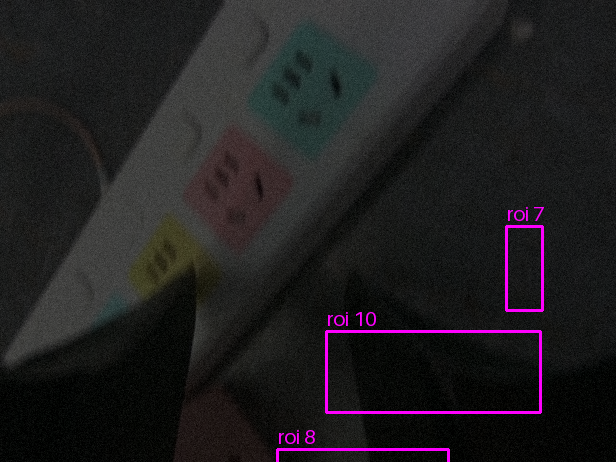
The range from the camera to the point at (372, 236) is 15.9 cm.
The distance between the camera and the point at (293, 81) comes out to 13.7 cm.
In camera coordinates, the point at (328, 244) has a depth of 16.5 cm.
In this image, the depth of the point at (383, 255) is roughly 15.8 cm.
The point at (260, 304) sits 16.0 cm from the camera.
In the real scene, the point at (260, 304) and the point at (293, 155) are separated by 6.0 cm, point to point.
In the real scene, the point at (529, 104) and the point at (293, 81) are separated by 7.8 cm, point to point.
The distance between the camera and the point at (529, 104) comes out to 14.2 cm.
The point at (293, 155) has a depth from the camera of 13.8 cm.
